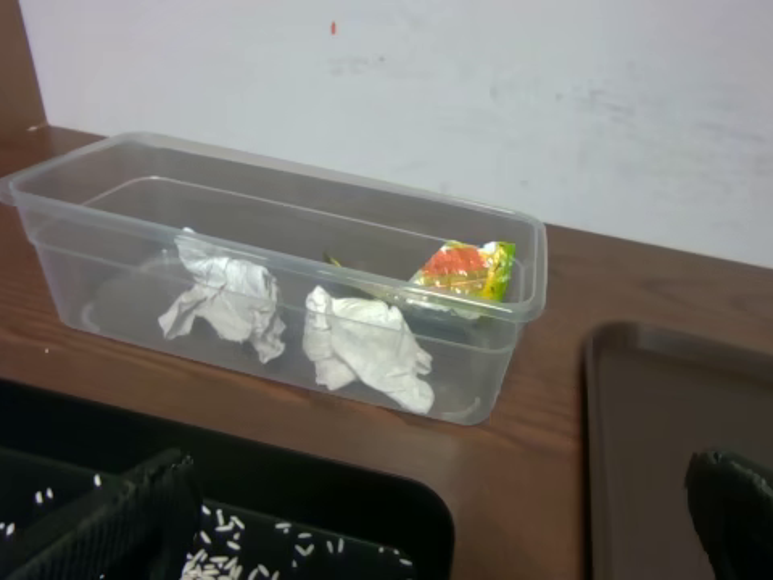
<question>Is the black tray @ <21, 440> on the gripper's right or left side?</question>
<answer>Left.</answer>
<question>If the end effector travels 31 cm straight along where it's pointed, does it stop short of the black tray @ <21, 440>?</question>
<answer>No.</answer>
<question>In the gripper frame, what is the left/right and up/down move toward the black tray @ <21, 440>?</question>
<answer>Left 20.8 cm, down 10.7 cm.</answer>
